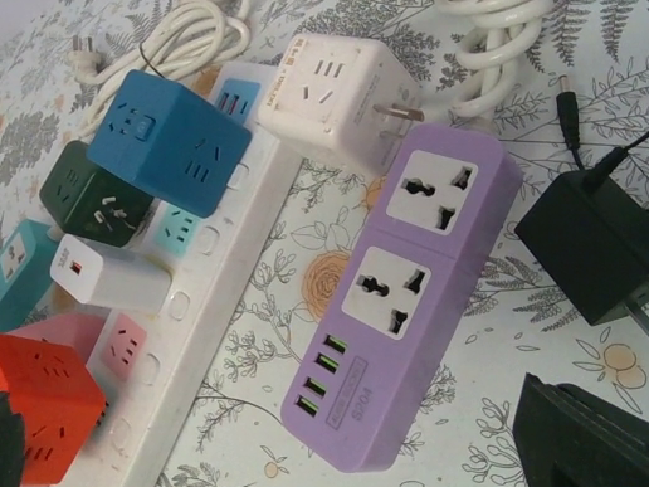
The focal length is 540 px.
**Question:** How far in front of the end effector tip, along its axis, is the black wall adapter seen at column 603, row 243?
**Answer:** 10.1 cm.

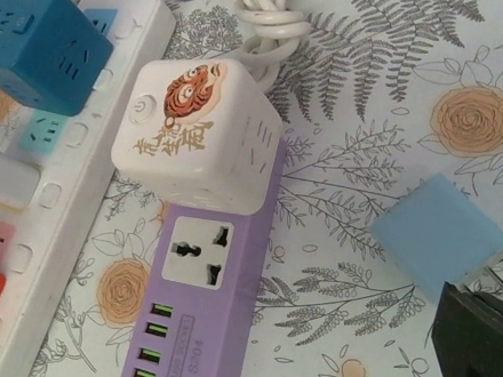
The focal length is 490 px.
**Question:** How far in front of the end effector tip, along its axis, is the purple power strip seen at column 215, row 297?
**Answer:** 11.1 cm.

